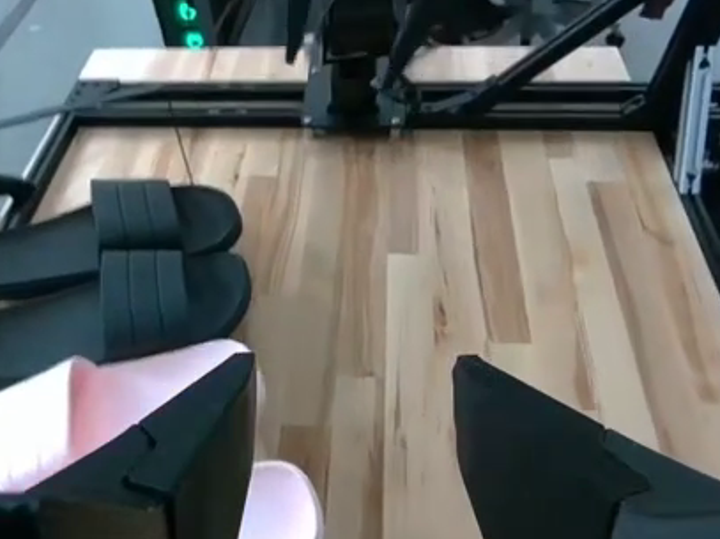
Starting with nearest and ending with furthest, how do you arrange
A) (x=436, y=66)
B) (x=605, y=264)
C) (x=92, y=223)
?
(x=92, y=223) → (x=605, y=264) → (x=436, y=66)

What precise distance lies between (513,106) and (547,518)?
0.734 metres

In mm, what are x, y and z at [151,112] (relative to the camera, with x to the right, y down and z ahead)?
(-278, -209, 745)

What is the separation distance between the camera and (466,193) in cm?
67.3

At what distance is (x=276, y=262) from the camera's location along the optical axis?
1.984 ft

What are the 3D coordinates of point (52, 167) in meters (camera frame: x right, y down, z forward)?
(-0.383, -0.128, 0.684)

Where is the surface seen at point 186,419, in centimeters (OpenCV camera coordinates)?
(-2.4, 2.0, 7.6)

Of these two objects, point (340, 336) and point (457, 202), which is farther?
point (457, 202)

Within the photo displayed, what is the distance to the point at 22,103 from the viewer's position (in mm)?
2236

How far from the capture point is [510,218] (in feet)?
2.130

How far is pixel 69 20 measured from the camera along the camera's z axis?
2.650m

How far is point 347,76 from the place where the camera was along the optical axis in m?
0.694

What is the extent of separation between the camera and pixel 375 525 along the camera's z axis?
17.35 inches

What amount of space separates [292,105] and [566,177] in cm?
35.2

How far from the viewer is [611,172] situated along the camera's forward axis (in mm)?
696

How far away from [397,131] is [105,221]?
1.292 ft

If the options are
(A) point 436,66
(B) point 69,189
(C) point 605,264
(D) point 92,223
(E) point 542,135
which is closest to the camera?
(D) point 92,223

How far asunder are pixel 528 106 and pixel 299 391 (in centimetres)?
47.4

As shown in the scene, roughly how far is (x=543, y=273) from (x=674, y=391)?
158 mm

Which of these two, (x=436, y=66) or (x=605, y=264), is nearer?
(x=605, y=264)

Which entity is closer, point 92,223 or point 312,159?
point 92,223

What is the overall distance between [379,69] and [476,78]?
0.518 ft

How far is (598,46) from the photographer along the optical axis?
847 mm
